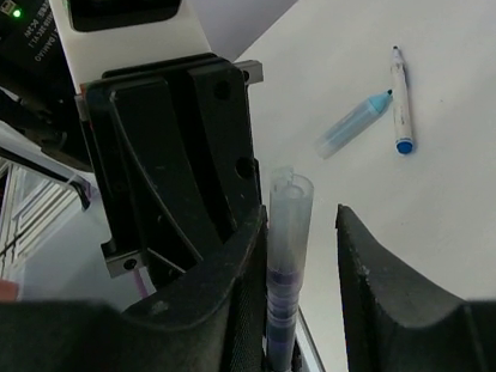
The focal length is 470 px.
(1) L/R offset to the light blue translucent cap at column 368, row 110 from the tips in cm? Answer in JSON. Use signs: + is left.
Solution: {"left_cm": -6.5}
(2) What lateral correction lines the TCP up with the white pen in cm? Answer in JSON. Positive means left.
Solution: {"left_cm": -9.3}
(3) Tell me the along-axis distance from the gripper's tips to the white pen. [cm] Answer in JSON.
Solution: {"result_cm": 22.8}
